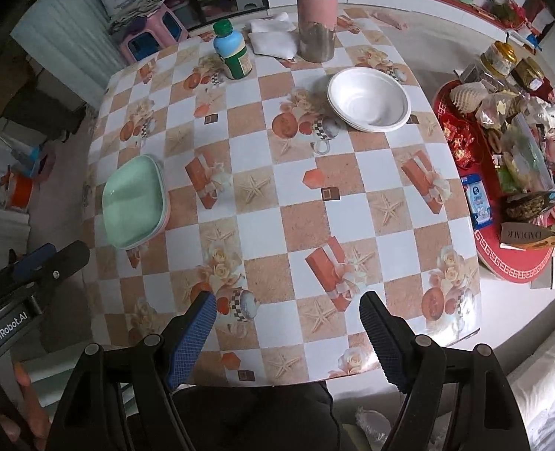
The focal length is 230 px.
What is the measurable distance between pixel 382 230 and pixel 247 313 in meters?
0.220

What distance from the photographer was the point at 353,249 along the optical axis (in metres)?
0.298

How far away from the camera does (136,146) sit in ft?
1.217

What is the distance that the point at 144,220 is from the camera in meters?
0.326

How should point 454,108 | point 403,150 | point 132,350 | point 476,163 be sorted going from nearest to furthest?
point 132,350
point 403,150
point 476,163
point 454,108

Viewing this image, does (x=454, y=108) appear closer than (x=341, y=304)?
No

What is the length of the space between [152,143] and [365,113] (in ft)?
1.245

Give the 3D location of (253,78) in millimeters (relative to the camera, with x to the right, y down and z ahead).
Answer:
(-47, -273, 363)

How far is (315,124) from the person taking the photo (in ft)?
1.090

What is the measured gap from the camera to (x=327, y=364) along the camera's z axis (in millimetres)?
275

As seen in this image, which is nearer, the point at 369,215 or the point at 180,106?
the point at 369,215

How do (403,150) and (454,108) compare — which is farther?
(454,108)

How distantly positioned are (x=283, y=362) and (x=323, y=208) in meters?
0.226

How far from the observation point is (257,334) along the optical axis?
0.295 meters

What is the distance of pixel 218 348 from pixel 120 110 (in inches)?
21.31

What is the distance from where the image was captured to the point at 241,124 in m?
0.348

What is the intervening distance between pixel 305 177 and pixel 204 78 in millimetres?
306

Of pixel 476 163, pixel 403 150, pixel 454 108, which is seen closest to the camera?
pixel 403 150

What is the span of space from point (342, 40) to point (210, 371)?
67.1 cm

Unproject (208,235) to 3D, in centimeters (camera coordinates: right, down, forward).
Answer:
(-10.1, 1.4, 32.5)

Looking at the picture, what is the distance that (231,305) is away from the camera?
30.6 cm

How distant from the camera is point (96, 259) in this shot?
342mm

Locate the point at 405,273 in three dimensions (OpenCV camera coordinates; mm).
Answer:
(180, 67, 281)
